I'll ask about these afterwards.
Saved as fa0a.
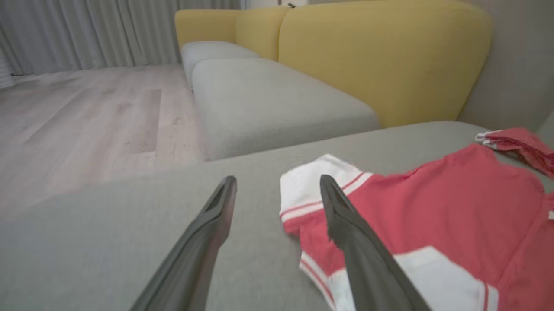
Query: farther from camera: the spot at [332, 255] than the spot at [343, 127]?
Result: No.
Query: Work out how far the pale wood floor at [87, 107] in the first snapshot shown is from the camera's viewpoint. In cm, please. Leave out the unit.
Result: 154
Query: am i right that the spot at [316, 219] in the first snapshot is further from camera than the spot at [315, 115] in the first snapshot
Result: No.
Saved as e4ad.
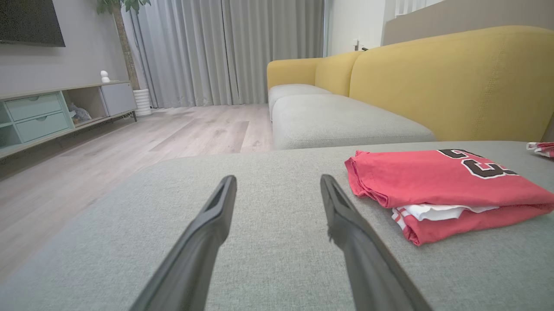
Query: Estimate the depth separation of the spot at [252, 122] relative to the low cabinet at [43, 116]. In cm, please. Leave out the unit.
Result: 87
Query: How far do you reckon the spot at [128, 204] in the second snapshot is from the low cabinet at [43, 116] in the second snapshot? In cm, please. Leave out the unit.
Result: 196
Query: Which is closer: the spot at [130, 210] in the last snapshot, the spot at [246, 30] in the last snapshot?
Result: spot at [130, 210] in the last snapshot
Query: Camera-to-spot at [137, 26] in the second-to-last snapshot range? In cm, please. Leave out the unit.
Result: 265
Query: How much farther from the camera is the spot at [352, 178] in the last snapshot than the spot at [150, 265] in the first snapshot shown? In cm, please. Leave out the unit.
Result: 12
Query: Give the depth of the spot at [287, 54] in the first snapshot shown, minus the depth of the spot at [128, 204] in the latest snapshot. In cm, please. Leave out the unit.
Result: 104
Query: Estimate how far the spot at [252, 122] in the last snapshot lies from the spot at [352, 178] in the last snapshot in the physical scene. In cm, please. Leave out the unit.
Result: 213
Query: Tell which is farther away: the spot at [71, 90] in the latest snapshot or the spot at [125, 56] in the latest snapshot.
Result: spot at [125, 56] in the latest snapshot
